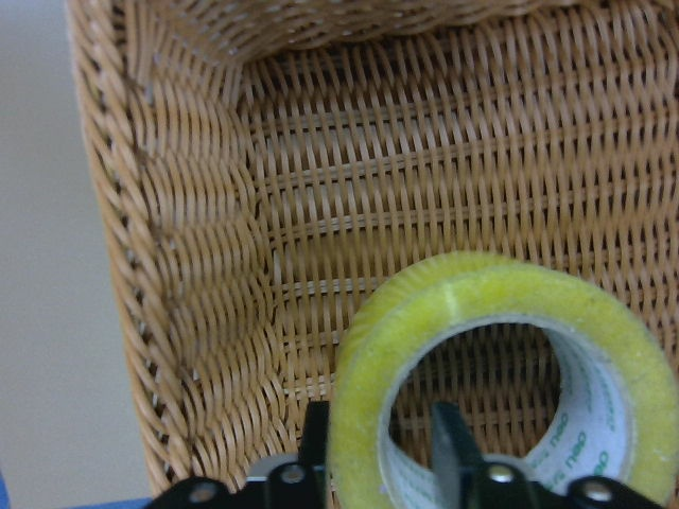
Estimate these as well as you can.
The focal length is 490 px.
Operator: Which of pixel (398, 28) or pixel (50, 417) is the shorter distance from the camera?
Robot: pixel (398, 28)
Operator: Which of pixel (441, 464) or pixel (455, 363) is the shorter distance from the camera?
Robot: pixel (441, 464)
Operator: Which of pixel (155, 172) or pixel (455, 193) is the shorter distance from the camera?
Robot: pixel (155, 172)
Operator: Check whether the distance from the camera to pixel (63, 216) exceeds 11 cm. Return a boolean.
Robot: true
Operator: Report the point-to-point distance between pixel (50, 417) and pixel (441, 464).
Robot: ~19.6 cm
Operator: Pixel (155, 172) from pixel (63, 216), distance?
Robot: ~10.1 cm
